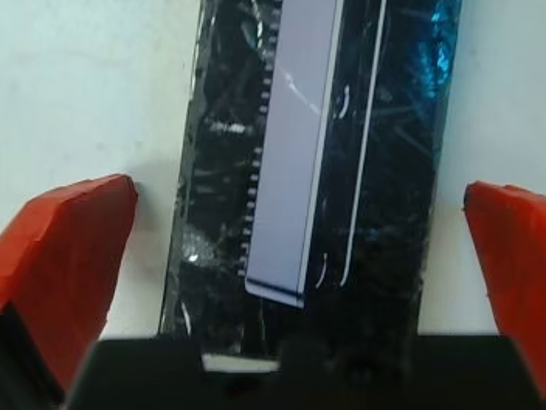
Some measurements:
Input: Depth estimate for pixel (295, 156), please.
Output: Close to 4.3 in.
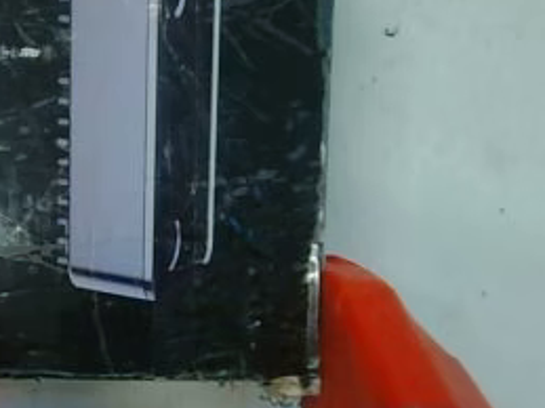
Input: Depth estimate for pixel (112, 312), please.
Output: Close to 4.0 in.
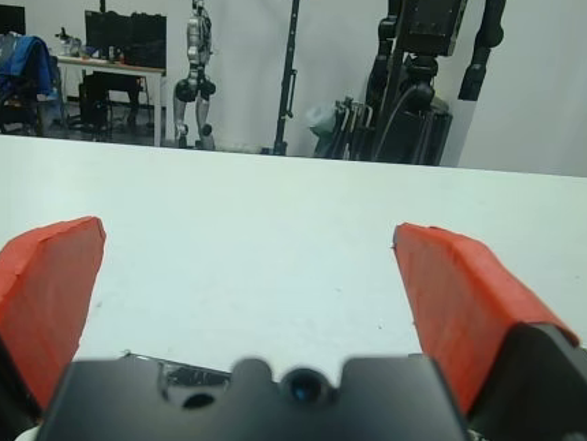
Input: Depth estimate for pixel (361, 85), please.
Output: Close to 110.9 in.
